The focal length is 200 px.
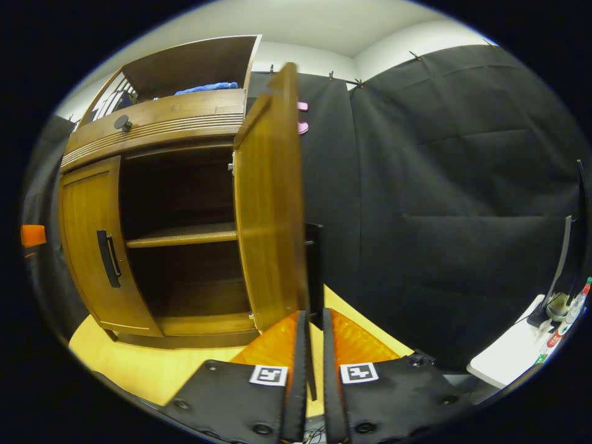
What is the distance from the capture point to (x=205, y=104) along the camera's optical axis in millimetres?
347

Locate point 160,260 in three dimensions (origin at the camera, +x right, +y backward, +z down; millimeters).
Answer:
(-620, -734, 191)

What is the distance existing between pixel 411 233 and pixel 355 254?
15.72 inches

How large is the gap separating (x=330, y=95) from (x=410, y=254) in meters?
1.20

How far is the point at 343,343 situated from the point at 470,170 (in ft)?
2.74

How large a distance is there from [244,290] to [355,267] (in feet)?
2.27

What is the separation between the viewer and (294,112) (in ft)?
0.44

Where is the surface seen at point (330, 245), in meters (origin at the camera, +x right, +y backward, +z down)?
(0.191, -1.087, 0.147)

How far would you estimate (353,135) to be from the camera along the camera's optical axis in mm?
1085

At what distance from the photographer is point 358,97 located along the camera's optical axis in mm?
1029

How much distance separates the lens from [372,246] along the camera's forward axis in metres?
1.04

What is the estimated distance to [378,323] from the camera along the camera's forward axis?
3.159 feet

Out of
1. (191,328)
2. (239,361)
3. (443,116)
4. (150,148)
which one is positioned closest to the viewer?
(239,361)

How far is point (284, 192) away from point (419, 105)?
1.01m

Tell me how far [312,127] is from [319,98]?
27.6 cm

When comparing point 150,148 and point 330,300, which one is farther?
point 330,300

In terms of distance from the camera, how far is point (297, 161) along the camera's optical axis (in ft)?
0.45

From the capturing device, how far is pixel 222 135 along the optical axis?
36.9 centimetres

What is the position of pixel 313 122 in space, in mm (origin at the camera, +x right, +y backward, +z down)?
(93, -1029, -666)

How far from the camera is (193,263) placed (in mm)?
781

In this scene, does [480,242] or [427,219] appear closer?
[480,242]

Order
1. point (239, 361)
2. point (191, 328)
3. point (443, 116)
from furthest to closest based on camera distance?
1. point (443, 116)
2. point (191, 328)
3. point (239, 361)

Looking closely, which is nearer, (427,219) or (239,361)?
(239,361)
